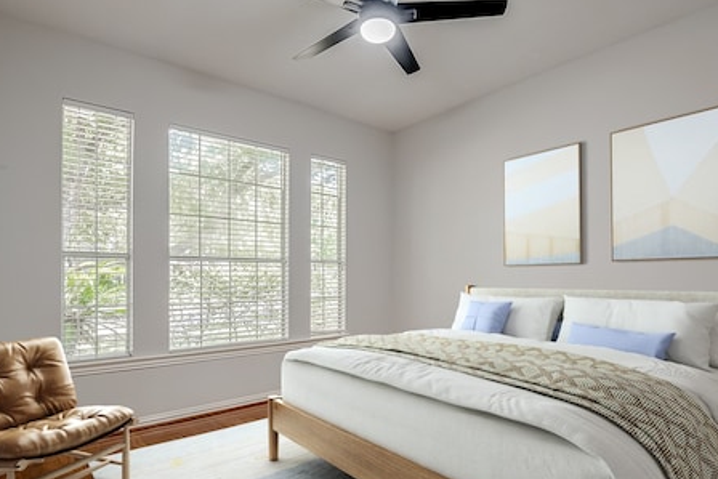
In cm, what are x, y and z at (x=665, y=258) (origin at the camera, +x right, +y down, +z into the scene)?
(210, 14, 292)

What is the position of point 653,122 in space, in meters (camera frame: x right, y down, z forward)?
(2.06, -0.80, 3.06)

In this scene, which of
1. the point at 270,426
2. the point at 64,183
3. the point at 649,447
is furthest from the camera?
the point at 64,183

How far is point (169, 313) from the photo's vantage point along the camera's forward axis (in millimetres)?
3465

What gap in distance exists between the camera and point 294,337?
165 inches

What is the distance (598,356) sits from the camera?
7.22 feet

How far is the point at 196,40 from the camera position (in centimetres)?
330

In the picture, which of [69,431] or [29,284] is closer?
[69,431]

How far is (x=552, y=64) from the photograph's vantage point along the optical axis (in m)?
3.61

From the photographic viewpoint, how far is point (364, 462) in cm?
188

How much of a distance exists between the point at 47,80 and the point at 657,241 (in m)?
4.38

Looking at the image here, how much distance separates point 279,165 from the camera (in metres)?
4.26

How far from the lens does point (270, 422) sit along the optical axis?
2571 millimetres

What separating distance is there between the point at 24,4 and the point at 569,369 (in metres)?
3.79

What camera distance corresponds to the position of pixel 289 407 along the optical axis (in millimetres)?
2453

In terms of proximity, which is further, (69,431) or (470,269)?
(470,269)

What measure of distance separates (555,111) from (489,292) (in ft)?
5.30

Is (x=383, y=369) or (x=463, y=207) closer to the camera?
(x=383, y=369)

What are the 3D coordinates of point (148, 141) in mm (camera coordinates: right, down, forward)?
(-1665, -755, 3476)

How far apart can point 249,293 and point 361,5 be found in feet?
8.45

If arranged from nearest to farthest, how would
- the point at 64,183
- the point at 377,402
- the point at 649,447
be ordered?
1. the point at 649,447
2. the point at 377,402
3. the point at 64,183

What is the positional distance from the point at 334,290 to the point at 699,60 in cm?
347

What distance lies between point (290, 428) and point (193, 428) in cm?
120
